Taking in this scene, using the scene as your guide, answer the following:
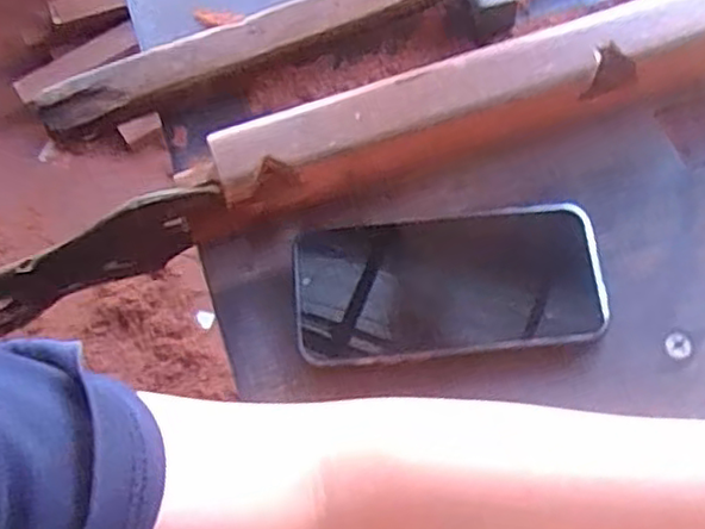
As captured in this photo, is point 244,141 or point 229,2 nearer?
point 244,141

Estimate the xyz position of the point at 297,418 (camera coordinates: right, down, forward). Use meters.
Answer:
(-0.024, 0.067, 0.335)

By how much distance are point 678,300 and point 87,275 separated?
1.114 feet

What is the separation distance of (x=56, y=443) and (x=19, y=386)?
0.023 meters

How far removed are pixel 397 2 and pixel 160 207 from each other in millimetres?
194

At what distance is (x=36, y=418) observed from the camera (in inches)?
9.80

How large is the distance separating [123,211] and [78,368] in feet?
0.560

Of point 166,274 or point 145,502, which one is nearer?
point 145,502

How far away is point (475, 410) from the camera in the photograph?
353 millimetres

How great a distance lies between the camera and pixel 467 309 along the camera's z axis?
0.400 m

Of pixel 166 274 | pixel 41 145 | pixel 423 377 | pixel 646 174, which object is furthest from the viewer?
pixel 41 145

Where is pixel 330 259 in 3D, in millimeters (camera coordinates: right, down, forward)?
(-12, -3, 416)

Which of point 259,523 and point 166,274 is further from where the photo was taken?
point 166,274

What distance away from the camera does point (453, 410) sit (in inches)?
13.82

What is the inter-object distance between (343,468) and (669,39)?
29.9 cm

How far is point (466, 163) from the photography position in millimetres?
441

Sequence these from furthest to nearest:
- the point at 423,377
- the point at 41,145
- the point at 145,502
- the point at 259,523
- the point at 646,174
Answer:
the point at 41,145 > the point at 646,174 > the point at 423,377 > the point at 259,523 > the point at 145,502

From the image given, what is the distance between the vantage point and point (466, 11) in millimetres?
476

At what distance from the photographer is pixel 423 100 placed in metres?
0.417

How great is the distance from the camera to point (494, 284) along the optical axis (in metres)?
0.406

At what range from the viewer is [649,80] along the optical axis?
43.7 cm

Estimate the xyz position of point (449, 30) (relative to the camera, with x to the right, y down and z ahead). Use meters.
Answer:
(0.061, -0.145, 0.481)

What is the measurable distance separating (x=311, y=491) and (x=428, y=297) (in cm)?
13.4
